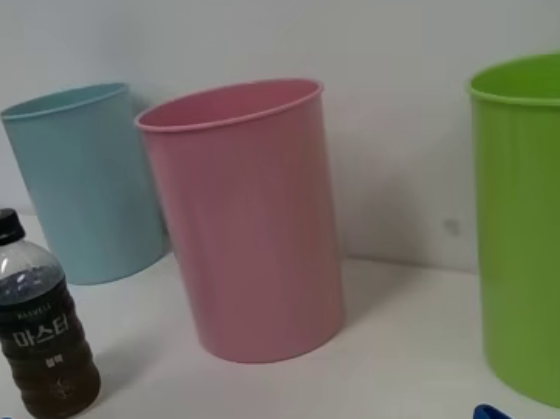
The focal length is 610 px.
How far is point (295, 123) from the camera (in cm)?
46.8
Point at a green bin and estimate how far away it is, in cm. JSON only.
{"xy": [546, 151], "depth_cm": 35.1}
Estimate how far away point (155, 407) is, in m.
0.520
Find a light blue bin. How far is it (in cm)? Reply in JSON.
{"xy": [86, 171], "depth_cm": 71.0}
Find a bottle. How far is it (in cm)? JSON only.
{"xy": [27, 300], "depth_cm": 47.8}
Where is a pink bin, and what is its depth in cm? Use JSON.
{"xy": [247, 196], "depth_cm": 47.7}
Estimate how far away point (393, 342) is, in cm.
54.1
